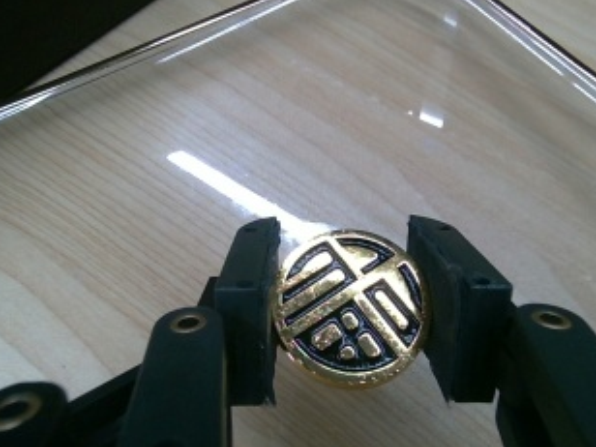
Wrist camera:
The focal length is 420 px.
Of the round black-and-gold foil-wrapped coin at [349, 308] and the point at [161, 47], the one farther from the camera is the point at [161, 47].
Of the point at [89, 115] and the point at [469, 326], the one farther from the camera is the point at [89, 115].
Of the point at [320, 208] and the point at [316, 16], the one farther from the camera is the point at [316, 16].
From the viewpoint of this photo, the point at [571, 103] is 17.0 centimeters away.
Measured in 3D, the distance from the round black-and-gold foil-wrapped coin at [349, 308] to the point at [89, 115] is 13.2 centimeters.
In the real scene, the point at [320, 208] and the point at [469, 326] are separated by 8.2 centimeters, point to point.
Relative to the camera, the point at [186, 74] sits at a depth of 16.6 centimeters.
